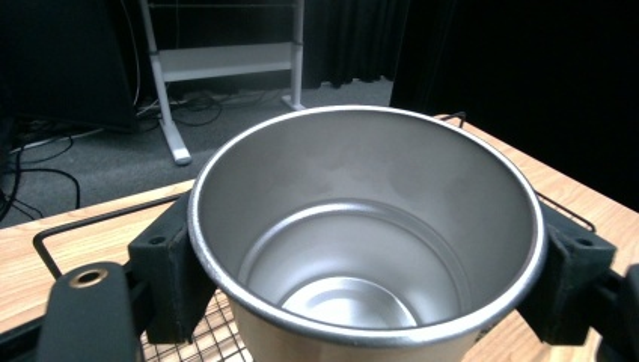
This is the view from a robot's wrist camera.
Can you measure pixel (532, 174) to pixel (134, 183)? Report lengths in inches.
Roughly 53.7 inches

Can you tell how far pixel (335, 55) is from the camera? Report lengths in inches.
Roughly 87.5 inches

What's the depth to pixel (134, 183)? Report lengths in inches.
Roughly 52.2 inches

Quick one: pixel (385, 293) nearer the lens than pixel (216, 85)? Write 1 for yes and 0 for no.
1

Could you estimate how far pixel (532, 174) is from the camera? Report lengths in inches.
Roughly 18.8 inches

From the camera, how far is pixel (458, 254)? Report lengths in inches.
Roughly 3.6 inches

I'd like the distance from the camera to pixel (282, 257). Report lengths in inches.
Roughly 4.3 inches

